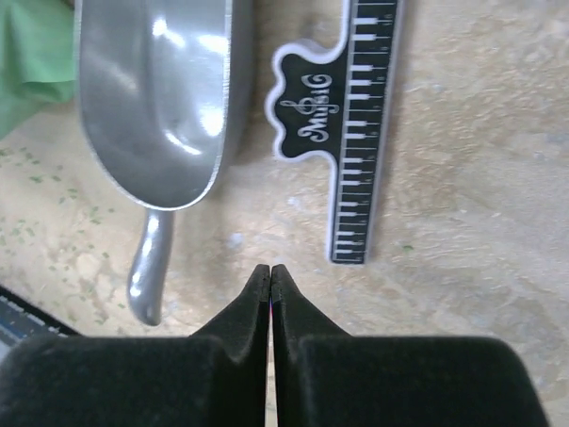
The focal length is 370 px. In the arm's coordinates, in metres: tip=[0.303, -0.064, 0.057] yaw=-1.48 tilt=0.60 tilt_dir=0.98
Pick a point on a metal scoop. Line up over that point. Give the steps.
Metal scoop: at (161, 61)
Going straight down, the gripper lands at: (316, 219)
Offset right in the picture: about -0.080 m
Offset up in the picture: about 0.071 m
Picture right, in the arm's axes = (cos(yaw), sin(yaw)) = (cos(-1.48), sin(-1.48)) = (0.091, -0.996)
Picture up, in the arm's axes = (-sin(yaw), cos(yaw)) = (0.996, 0.091)
Move = offset right * picture right + offset up * picture up = -0.080 * (0.091, -0.996) + 0.071 * (0.996, 0.091) = (0.063, 0.086) m
Goal = tip + move = (0.303, -0.064) + (0.063, 0.086) = (0.366, 0.022) m
Distance to move = sqrt(0.063^2 + 0.086^2) = 0.107 m
Lined up before moving (within 0.02 m)? 0.107 >= 0.02, so no
